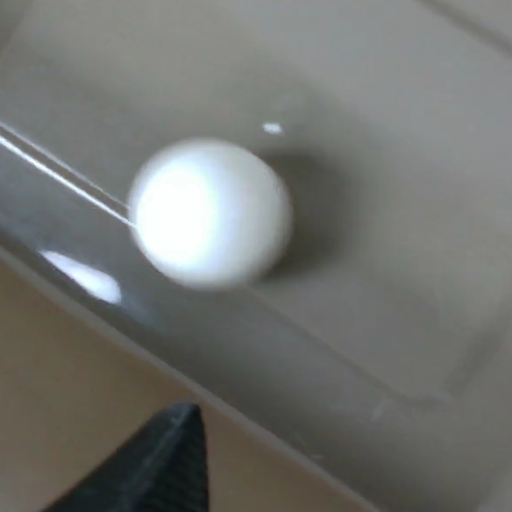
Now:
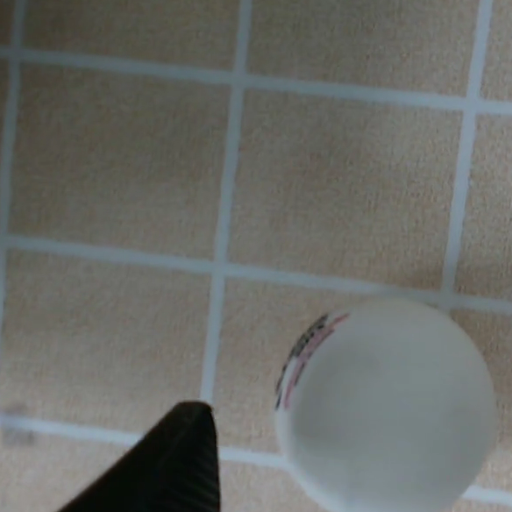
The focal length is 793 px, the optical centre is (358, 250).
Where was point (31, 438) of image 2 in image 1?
out of view
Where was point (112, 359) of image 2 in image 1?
out of view
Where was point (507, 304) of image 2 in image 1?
out of view
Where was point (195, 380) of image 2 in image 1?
out of view
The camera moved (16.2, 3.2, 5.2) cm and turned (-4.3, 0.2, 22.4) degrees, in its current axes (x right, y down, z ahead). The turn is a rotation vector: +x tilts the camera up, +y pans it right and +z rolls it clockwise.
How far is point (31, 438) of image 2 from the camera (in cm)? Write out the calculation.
Same point in image 1: out of view, so can't triangulate
Depth ~ 17.3 cm
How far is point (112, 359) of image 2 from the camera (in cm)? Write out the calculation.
Same point in image 1: out of view, so can't triangulate
Depth ~ 16.9 cm
